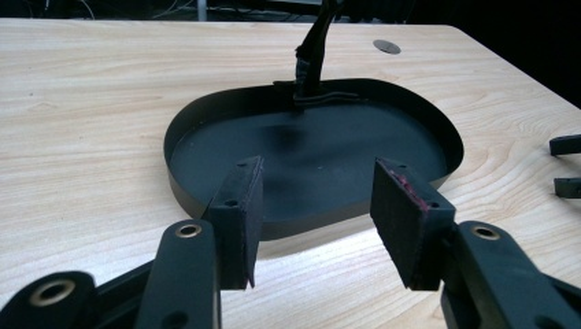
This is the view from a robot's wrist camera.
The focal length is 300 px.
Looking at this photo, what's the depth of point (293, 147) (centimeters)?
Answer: 30 cm
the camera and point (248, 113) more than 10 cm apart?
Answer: Yes
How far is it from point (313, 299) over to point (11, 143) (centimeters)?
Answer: 27 cm
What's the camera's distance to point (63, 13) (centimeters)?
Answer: 144 cm
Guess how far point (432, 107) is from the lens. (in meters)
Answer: 0.34 m
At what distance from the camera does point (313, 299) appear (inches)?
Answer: 8 in
